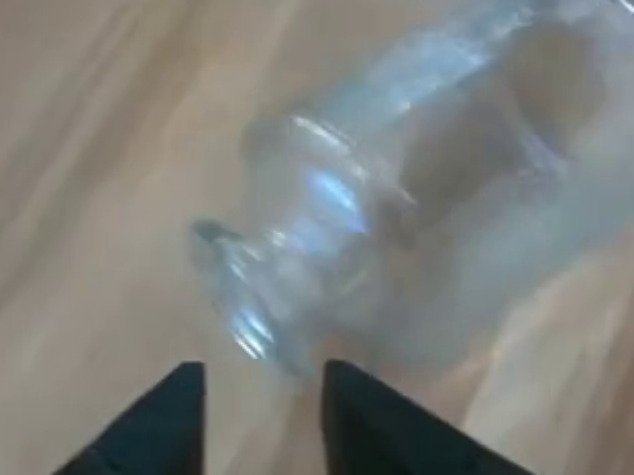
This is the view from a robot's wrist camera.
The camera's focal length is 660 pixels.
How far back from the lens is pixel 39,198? 15.9 centimeters.
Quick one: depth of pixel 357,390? 9.3 centimeters.
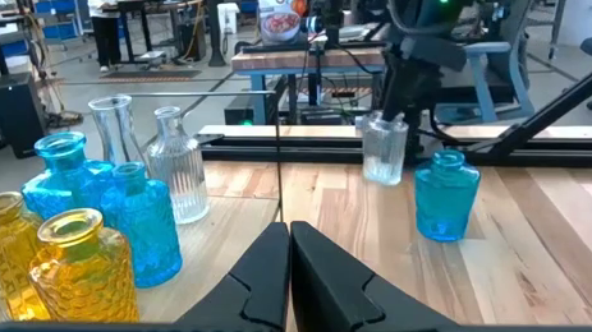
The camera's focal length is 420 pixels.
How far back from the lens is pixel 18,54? 424.4 centimeters.
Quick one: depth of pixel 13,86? 298.4 centimeters.
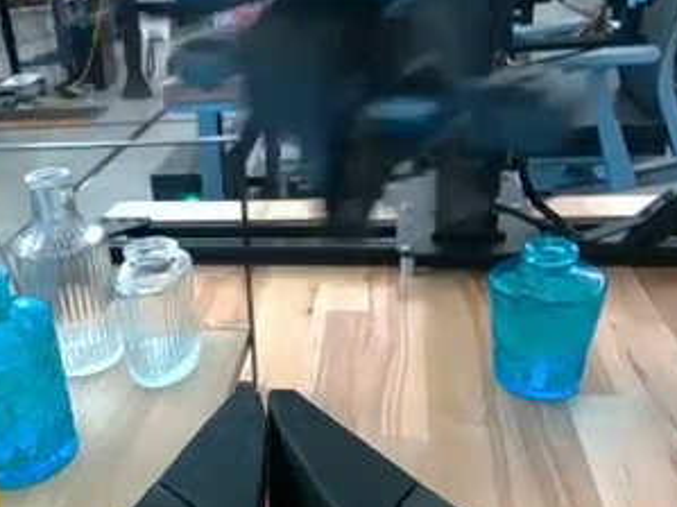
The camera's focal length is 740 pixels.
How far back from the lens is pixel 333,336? 58.8 centimeters.
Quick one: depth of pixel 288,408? 9.6 centimeters.
